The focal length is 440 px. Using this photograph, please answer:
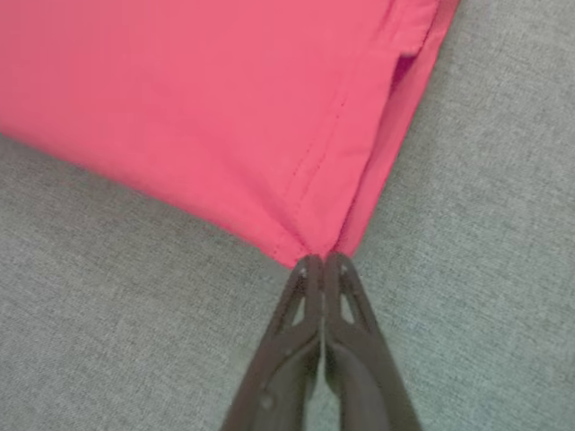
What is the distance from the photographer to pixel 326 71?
0.568ft

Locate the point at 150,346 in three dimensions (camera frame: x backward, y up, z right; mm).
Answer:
(-174, -51, -53)

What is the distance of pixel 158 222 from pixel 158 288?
1.08 inches

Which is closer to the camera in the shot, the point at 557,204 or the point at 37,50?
the point at 557,204

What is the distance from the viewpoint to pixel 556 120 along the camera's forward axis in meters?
0.177

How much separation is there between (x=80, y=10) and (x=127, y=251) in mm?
108

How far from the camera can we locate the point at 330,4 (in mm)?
190

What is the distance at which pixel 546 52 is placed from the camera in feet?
0.617

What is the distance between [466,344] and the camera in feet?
0.512

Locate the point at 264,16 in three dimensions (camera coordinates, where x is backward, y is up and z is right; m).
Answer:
(-0.190, 0.084, -0.010)

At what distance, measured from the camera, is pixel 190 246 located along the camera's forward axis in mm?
181

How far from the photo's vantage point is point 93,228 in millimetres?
191

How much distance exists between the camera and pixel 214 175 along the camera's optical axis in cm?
15.6

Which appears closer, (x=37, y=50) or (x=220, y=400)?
(x=220, y=400)

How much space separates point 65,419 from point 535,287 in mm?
187

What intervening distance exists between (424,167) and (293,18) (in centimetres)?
8.3

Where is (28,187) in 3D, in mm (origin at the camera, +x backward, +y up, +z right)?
(-202, 12, -114)

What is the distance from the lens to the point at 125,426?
168 mm

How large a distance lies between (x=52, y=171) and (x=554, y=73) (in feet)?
0.733

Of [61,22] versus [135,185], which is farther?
[61,22]

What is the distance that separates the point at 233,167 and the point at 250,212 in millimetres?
20
